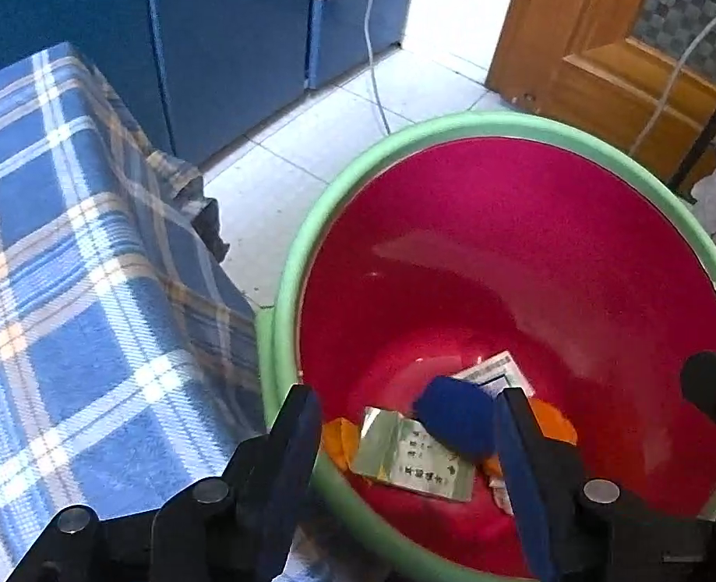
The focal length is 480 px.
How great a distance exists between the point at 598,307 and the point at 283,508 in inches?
11.67

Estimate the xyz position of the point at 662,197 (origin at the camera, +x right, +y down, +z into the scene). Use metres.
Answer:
(0.172, -0.052, 0.230)

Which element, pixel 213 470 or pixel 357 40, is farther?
pixel 357 40

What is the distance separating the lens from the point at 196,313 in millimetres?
274

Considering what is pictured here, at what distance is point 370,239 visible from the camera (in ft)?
0.879

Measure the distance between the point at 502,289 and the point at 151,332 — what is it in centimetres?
27.8

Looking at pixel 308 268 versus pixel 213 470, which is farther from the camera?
pixel 308 268

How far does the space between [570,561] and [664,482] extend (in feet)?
0.684

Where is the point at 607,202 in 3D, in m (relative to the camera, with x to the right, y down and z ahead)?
(0.150, -0.053, 0.259)

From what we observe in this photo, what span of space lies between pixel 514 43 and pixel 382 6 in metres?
0.346

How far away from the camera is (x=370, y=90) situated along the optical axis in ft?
3.759

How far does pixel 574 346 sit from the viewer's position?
14.00 inches

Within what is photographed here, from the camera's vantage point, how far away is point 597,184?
0.255 metres

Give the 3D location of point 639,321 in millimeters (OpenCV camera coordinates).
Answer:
(186, 22, 282)

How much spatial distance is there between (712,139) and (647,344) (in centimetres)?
25.2

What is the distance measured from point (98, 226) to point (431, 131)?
167mm

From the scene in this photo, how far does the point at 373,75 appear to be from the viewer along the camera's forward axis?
1.169 meters

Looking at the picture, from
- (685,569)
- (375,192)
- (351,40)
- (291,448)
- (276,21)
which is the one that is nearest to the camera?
(685,569)

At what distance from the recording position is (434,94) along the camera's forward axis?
115.8 cm

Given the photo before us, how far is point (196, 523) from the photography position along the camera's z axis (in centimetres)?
7.0

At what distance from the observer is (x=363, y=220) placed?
0.822 feet

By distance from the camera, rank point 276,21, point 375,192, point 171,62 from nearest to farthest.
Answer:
point 375,192, point 171,62, point 276,21

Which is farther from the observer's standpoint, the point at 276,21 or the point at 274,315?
the point at 276,21
